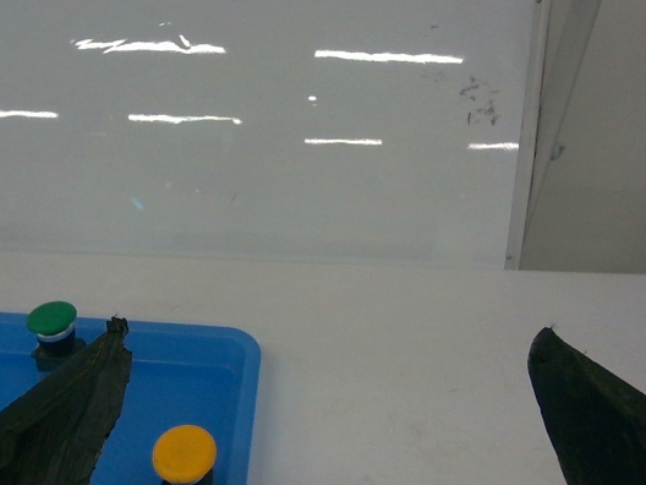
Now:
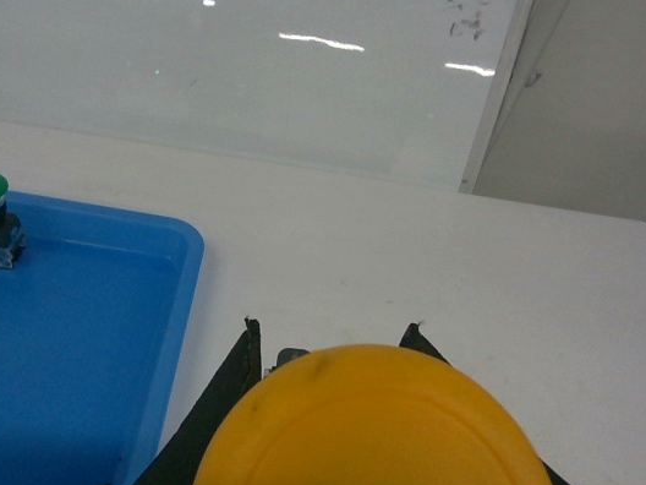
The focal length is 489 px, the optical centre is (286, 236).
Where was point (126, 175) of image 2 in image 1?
[179, 290]
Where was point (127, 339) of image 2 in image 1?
hidden
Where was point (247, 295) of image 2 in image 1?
[308, 398]
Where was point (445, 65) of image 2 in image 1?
[469, 149]
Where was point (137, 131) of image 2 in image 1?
[185, 247]
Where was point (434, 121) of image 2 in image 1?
[467, 203]
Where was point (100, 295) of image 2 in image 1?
[165, 411]
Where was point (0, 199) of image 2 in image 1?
[70, 325]
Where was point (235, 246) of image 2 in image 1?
[290, 348]
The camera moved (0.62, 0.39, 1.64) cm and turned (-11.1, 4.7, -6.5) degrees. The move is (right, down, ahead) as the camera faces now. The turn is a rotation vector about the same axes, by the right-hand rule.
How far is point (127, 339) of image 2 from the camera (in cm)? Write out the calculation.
In image 1: hidden, so can't triangulate
Depth by eye: about 37.3 cm
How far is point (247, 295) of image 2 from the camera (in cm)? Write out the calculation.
In image 1: (308, 398)
Lens distortion: small
With the camera's turn undone = (308, 398) rotated by (11.1, -4.7, 6.5) degrees = (255, 297)
Shift in x = 255 - 247 = 8 px, too small to triangulate
Depth by eye: about 43.3 cm
